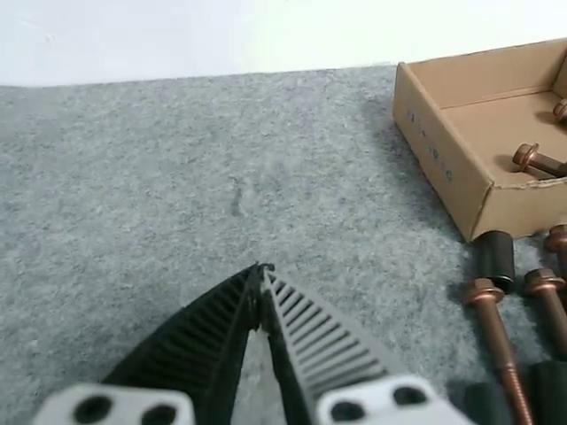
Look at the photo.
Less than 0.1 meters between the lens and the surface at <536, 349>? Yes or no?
No
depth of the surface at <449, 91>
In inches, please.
Somewhere near 13.4 inches.
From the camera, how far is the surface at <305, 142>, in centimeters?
Estimated at 34.6 centimeters.
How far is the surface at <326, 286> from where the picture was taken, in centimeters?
23.9 centimeters or so.
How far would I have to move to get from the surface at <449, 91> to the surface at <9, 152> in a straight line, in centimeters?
That's roughly 41.3 centimeters.
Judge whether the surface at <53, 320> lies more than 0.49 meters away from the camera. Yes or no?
No
